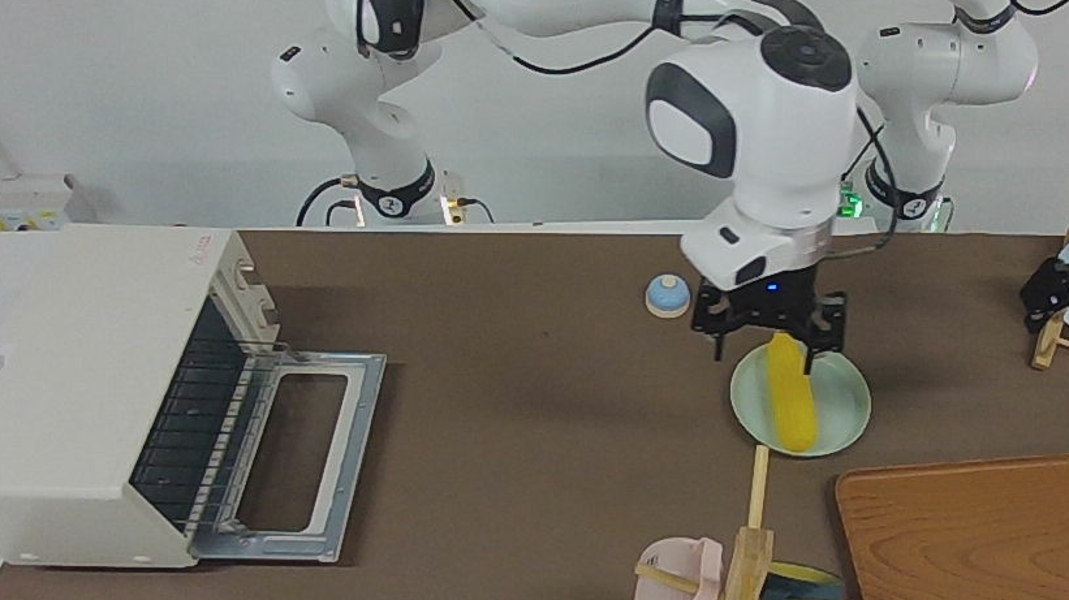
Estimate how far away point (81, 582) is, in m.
0.901
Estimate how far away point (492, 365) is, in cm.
109.4
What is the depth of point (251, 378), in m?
1.026
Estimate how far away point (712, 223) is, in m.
0.654
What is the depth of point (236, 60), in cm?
163.7
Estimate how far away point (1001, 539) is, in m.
0.948
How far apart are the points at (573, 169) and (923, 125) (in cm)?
94.4
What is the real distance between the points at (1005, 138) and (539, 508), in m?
1.526
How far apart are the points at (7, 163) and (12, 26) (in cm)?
38.2
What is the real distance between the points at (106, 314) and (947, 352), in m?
1.033
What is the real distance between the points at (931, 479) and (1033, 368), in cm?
25.2
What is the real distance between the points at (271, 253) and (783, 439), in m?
0.809
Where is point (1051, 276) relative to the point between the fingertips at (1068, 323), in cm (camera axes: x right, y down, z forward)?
-6.4, -3.7, -9.0
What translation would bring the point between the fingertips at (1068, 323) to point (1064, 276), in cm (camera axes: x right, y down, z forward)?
-5.5, -3.6, -9.7
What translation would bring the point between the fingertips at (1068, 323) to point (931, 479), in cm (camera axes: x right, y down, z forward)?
-9.8, 18.2, 13.6
